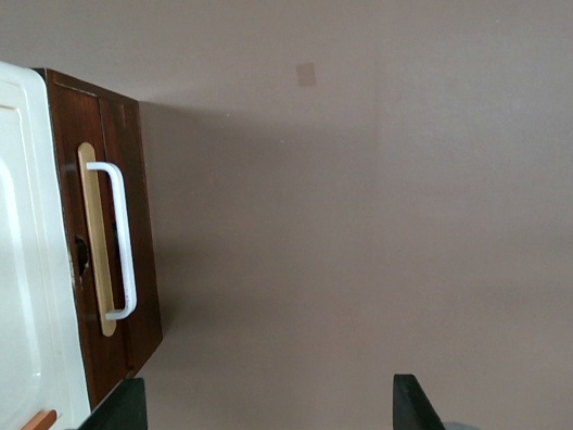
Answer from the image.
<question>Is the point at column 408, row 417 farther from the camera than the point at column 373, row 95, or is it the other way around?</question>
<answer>the point at column 373, row 95</answer>
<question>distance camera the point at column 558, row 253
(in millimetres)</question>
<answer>approximately 585 mm</answer>
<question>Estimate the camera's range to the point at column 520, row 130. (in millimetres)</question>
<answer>approximately 564 mm</answer>
